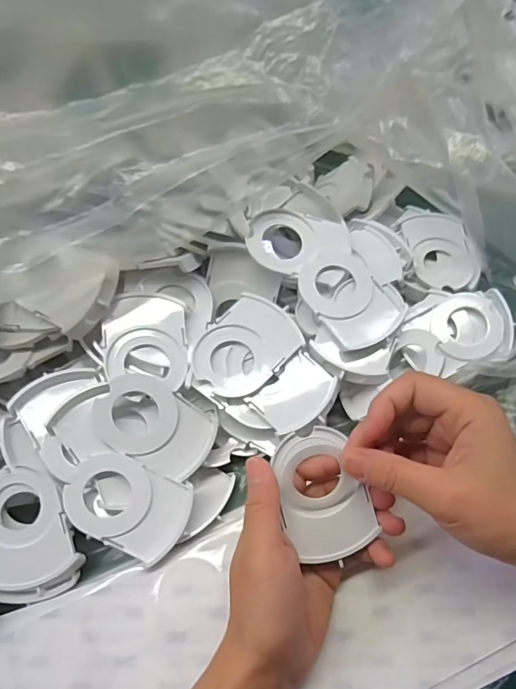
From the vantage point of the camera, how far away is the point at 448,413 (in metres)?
0.23

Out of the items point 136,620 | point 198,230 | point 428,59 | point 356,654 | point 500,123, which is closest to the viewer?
point 356,654

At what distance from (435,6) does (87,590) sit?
48.5 centimetres

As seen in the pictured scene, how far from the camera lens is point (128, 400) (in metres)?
0.33

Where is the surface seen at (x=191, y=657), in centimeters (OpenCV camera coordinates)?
(-4.0, 19.0, 25.8)

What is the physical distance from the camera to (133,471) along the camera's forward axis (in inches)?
12.30

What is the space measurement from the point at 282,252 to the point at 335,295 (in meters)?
0.07

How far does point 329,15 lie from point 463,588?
386 millimetres

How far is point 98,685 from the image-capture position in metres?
0.26

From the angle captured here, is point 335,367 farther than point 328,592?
Yes

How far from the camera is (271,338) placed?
0.33 metres

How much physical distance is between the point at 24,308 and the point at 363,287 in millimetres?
236

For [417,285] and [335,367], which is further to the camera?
[417,285]

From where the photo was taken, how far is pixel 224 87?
352 mm

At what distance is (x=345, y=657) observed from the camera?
242 mm

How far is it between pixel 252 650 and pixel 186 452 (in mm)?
142

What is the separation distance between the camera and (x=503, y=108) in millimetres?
442

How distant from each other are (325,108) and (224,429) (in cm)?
22.8

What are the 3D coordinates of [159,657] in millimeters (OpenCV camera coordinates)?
(-60, 190, 260)

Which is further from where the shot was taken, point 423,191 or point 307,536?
point 423,191

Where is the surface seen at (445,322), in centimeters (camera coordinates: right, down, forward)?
(14.3, -1.4, 34.6)

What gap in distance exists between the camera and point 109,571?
0.30 m

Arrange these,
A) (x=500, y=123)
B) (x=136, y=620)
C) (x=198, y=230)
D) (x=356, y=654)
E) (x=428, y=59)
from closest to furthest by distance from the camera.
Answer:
(x=356, y=654) → (x=136, y=620) → (x=198, y=230) → (x=500, y=123) → (x=428, y=59)
